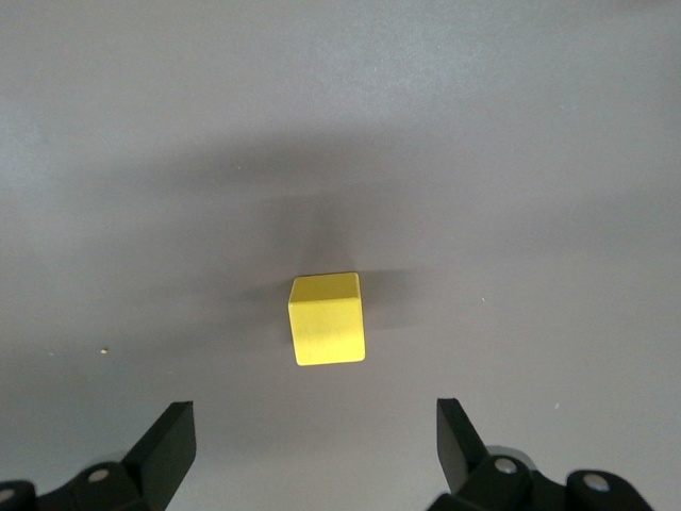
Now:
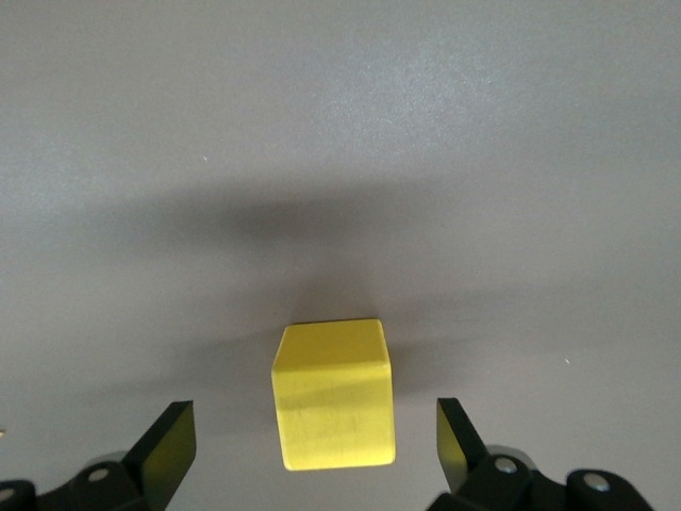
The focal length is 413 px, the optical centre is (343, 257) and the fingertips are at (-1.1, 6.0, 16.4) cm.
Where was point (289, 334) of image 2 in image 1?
[298, 282]
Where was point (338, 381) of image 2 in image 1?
[329, 311]
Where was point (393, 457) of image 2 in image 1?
[364, 356]
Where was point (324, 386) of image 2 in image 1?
[321, 313]
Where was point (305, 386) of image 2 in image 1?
[310, 314]
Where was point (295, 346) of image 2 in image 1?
[302, 290]
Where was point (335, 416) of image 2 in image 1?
[328, 332]
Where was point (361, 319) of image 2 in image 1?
[345, 273]
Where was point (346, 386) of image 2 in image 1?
[334, 314]
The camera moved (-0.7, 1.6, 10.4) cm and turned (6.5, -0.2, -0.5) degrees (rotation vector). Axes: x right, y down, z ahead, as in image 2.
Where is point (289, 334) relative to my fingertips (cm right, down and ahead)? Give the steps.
Same point in image 1: (298, 282)
Lens distortion: small
Without the rotation = (298, 282) rotated by (-6.5, 0.2, 0.5) degrees = (298, 329)
Parallax in x = 298 - 289 = 9 px, too small to triangulate
Depth ~ 20.3 cm
Right of the camera = (x - centre x) * depth / focal length = (289 - 343) * 20.3 / 413 = -2.7 cm
Down from the camera = (y - centre y) * depth / focal length = (334 - 257) * 20.3 / 413 = 3.8 cm
From the fingertips = (right, down, depth) - fingertips = (-2.7, 3.8, 20.3) - (-1.1, 6.0, 16.4) = (-1.6, -2.2, 3.9) cm
Would the fingertips close on that exact spot? no
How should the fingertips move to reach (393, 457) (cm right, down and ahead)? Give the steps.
Same point in image 1: (364, 356)
Lens distortion: small
Without the rotation = (364, 356) rotated by (-6.5, 0.2, 0.5) degrees = (365, 407)
Parallax in y = 407 - 457 = -50 px
Pixels from centre = 407 - 257 = 150 px
Depth = (focal length * move down - pixels from centre * move ahead) / parallax = (413 * 1.6 - 150 * 10.4) / (-50) = (660.8 - 1560) / (-50) = -899.2 / (-50) = 18.0 cm
Right of the camera = (x - centre x) * depth / focal length = (393 - 343) * 18.0 / 413 = 2.2 cm
Down from the camera = (y - centre y) * depth / focal length = (457 - 257) * 18.0 / 413 = 8.7 cm
From the fingertips = (right, down, depth) - fingertips = (2.2, 8.7, 18.0) - (-1.1, 6.0, 16.4) = (3.3, 2.7, 1.6) cm
Would the fingertips close on that exact spot? no
